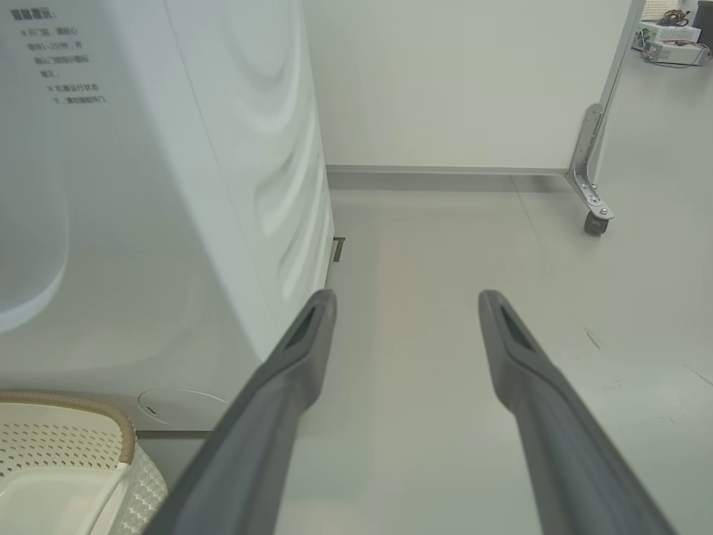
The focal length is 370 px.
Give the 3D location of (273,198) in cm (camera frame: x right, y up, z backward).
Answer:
(-8.3, 7.1, -38.7)

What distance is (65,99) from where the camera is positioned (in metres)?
0.19

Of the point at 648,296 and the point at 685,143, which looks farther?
the point at 685,143

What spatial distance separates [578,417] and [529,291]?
0.63 metres

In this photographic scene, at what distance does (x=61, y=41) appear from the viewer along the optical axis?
6.89 inches

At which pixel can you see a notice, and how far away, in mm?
(59, 56), 179 mm

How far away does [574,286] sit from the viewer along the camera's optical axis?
636mm

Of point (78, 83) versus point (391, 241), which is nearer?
point (78, 83)

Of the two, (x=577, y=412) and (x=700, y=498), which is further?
(x=700, y=498)

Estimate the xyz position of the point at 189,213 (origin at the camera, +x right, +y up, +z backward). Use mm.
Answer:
(-103, 34, -239)

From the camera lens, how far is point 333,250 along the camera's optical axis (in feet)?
2.46

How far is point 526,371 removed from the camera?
0.248 feet

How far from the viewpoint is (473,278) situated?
66.7 cm

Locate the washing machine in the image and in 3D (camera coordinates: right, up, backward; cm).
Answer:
(140,223), at (-13.7, 2.8, -24.5)

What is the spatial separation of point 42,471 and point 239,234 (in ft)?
1.32

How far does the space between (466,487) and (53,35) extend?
50.6 cm

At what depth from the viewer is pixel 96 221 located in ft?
0.80

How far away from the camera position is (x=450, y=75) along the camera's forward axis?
0.70 meters

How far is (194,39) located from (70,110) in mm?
84
